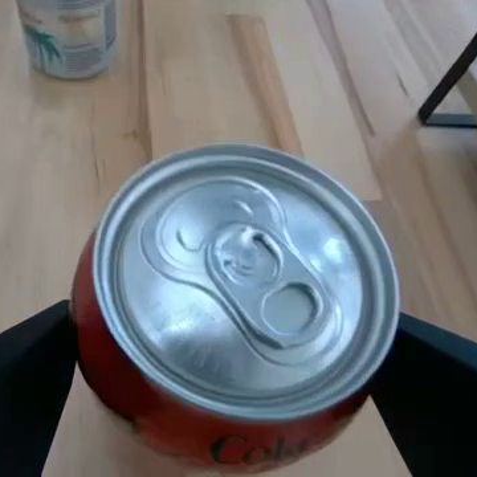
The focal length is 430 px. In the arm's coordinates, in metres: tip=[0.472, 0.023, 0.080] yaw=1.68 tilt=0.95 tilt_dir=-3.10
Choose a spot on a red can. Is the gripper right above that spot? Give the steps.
Red can: at (233, 293)
Going straight down, the gripper lands at: (220, 314)
Gap right in the picture ≈ -0.005 m, after correcting for the viewing angle (in raw pixels, the point is right of the landing spot)
Gap up in the picture ≈ -0.011 m, after correcting for the viewing angle (in raw pixels, the point is above the landing spot)
Picture right, in the arm's axes = (cos(yaw), sin(yaw)) = (cos(1.68), sin(1.68)) = (-0.109, 0.994)
Picture up, in the arm's axes = (-sin(yaw), cos(yaw)) = (-0.994, -0.109)
Move = gap right × picture right + gap up × picture up = -0.005 × (-0.109, 0.994) + (-0.011) × (-0.994, -0.109) = (0.011, -0.004) m
New position = tip + move = (0.472, 0.023) + (0.011, -0.004) = (0.483, 0.019) m
Length of the move = √(0.011² + (-0.004)²) = 0.012 m
Lined up (within 0.02 m)? 0.012 < 0.02, so yes
